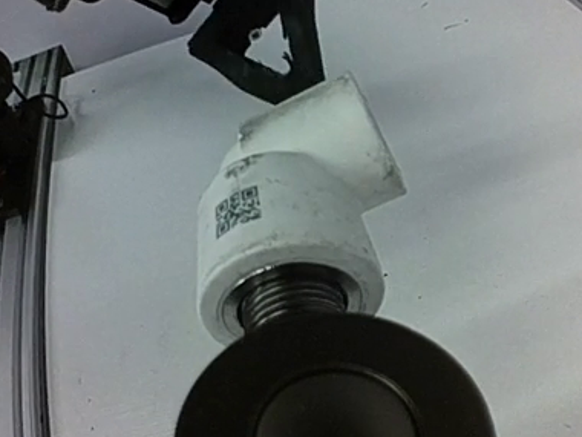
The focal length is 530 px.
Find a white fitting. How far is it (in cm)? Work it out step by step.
Location: (310, 164)
Endpoints: (198, 226), (404, 185)
Span in the image = √((404 - 198)² + (226 - 185)²) = 210 px
Physical span ≈ 4.7 cm
Depth = focal length × physical span / span in the image = 530 × 4.7 / 210 = 11.9 cm
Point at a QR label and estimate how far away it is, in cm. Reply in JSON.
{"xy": [242, 207], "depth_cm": 10.0}
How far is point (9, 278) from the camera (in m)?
0.43
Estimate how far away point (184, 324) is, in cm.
40.3
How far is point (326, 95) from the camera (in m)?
0.12
